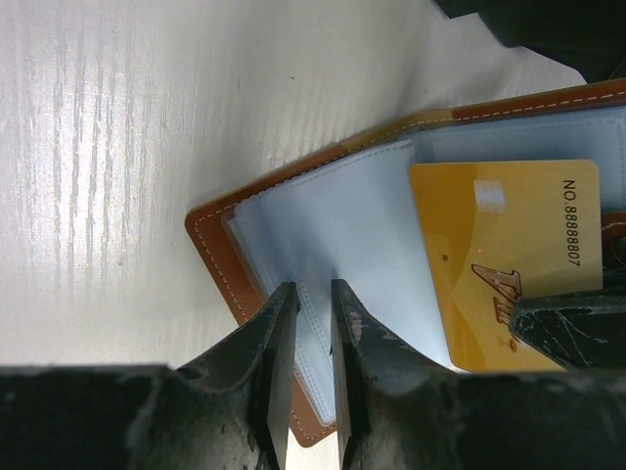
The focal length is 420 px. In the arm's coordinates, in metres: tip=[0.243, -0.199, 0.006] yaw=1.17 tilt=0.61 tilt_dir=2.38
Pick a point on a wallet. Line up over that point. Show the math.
Wallet: at (314, 225)
Spot straight below the gripper: (311, 289)
Error right in the image: about 0.001 m
Error up in the image: about 0.024 m
Image right, in the arm's axes = (cos(yaw), sin(yaw)) = (cos(1.17), sin(1.17)) = (0.390, 0.921)
Image up, in the arm's axes = (-sin(yaw), cos(yaw)) = (-0.921, 0.390)
Move = error right * image right + error up * image up = 0.001 * (0.390, 0.921) + 0.024 * (-0.921, 0.390) = (-0.022, 0.010) m
Goal = tip + move = (0.243, -0.199) + (-0.022, 0.010) = (0.221, -0.189) m
Distance to move = sqrt((-0.022)^2 + 0.010^2) = 0.024 m
Lined up before moving (within 0.02 m)? 0.024 >= 0.02, so no
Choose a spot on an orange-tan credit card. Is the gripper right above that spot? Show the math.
Orange-tan credit card: at (510, 212)
Spot straight below the gripper: (311, 289)
Error right in the image: about 0.049 m
Error up in the image: about 0.033 m
Image right, in the arm's axes = (cos(yaw), sin(yaw)) = (cos(1.17), sin(1.17)) = (0.390, 0.921)
Image up, in the arm's axes = (-sin(yaw), cos(yaw)) = (-0.921, 0.390)
Move = error right * image right + error up * image up = 0.049 * (0.390, 0.921) + 0.033 * (-0.921, 0.390) = (-0.011, 0.058) m
Goal = tip + move = (0.243, -0.199) + (-0.011, 0.058) = (0.232, -0.141) m
Distance to move = sqrt((-0.011)^2 + 0.058^2) = 0.059 m
Lined up (within 0.02 m)? 0.059 >= 0.02, so no
